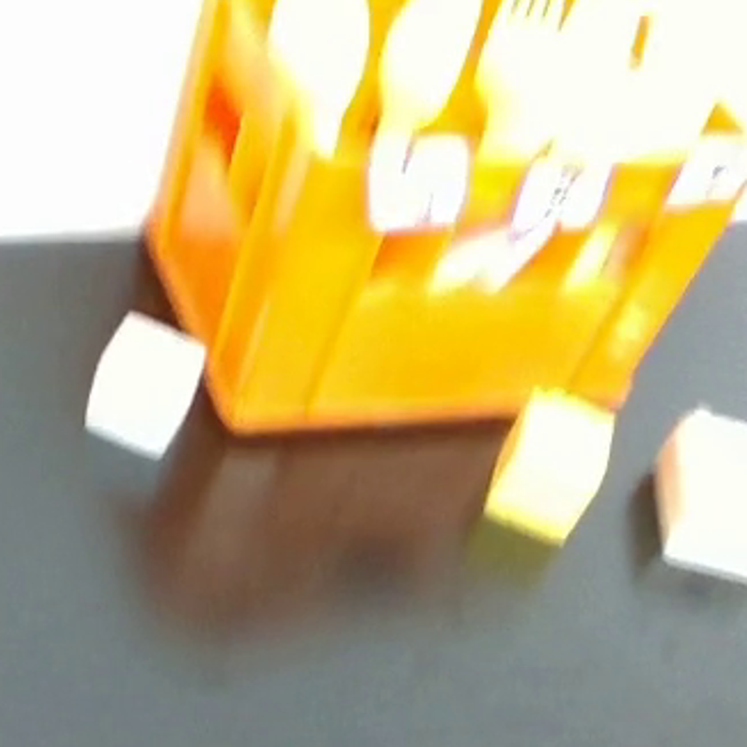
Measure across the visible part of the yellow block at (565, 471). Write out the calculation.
Physical size: about 3.9 cm
Endpoints: (505, 447), (599, 485)
Size in the image = sqrt((599 - 505)^2 + (485 - 447)^2) = 101 px
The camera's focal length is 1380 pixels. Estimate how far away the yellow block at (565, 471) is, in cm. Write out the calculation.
Distance from the camera = focal length * physical size / size in the image = 1380 * 3.9 / 101 = 53.3 cm
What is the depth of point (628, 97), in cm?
54.7
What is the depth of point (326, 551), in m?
0.55
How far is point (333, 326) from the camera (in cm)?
54.6
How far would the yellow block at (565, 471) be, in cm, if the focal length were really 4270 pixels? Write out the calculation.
Distance from the camera = focal length * physical size / size in the image = 4270 * 3.9 / 101 = 164.9 cm
